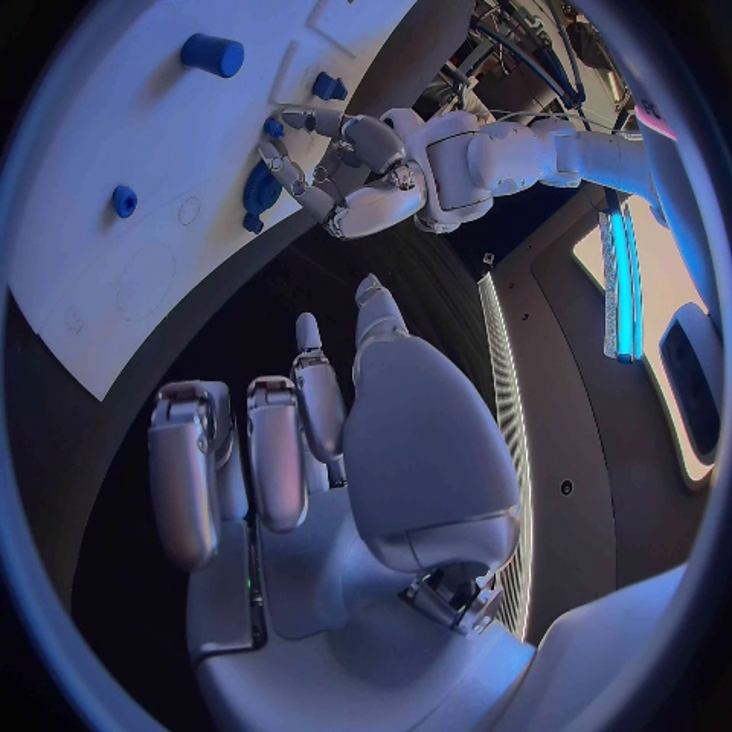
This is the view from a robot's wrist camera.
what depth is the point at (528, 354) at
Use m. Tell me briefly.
About 1.39 m.
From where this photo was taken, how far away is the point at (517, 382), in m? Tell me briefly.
I'd say 1.37 m.
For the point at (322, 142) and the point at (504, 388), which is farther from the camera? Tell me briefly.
The point at (504, 388) is deeper.
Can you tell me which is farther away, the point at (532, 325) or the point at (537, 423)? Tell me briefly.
The point at (532, 325) sits farther back.
